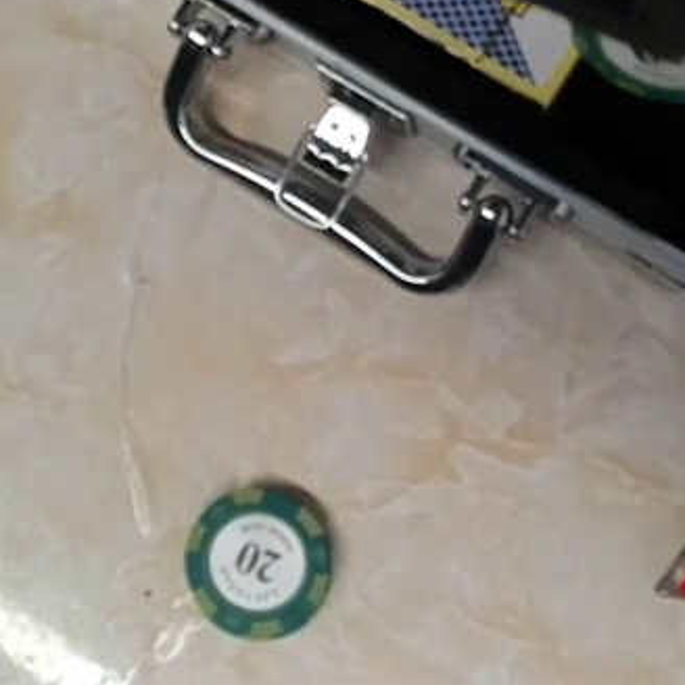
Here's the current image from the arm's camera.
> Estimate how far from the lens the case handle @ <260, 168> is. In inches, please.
11.8 in.
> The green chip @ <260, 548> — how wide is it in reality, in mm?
39 mm.
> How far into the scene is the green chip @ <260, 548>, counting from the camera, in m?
0.279 m.
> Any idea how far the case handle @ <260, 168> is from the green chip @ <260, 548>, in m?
0.105 m.
